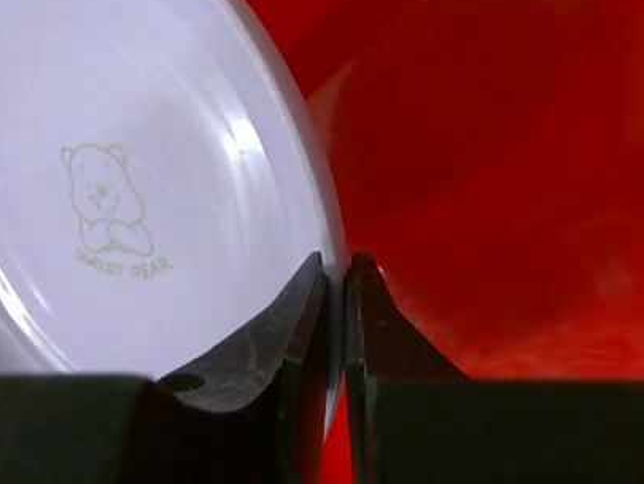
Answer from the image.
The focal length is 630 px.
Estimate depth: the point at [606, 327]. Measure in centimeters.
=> 22.2
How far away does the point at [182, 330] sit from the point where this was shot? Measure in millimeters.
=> 206
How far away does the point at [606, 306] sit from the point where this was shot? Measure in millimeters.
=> 220
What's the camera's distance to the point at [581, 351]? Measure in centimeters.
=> 22.9
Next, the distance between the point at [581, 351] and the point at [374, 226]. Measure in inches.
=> 3.8
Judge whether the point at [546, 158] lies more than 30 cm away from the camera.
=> no
